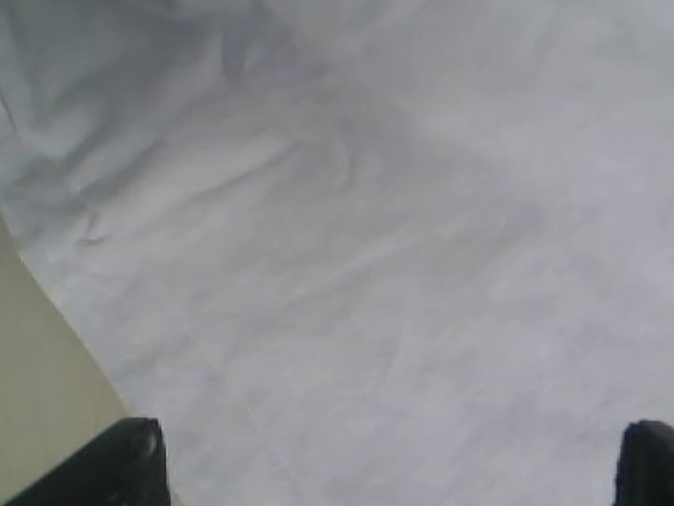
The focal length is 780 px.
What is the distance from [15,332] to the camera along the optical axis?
0.251 meters

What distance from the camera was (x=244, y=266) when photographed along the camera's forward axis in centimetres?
23.7

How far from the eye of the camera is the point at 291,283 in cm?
23.1

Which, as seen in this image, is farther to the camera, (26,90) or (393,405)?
(26,90)

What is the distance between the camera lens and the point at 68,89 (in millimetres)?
270

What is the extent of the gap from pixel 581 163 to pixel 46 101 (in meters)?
0.176

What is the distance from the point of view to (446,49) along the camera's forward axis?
0.236 m

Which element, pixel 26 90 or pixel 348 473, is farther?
pixel 26 90

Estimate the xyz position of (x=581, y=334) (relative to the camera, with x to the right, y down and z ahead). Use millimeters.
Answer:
(66, 22, 207)

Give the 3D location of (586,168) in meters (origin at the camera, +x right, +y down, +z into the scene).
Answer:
(0.070, -0.024, 0.216)

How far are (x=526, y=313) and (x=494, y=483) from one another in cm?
4.6

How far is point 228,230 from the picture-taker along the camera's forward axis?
0.791 feet

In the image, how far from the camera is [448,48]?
0.776ft

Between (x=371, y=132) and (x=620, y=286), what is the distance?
86 mm

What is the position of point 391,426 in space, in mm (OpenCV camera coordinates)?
(15, 47, 212)

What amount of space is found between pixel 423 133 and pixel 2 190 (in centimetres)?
14.0

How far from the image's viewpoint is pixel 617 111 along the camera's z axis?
0.218 meters

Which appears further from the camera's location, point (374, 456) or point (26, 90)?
point (26, 90)

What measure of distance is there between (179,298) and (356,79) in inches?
3.39

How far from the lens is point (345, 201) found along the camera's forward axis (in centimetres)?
23.4

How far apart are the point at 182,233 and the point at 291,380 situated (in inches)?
2.32
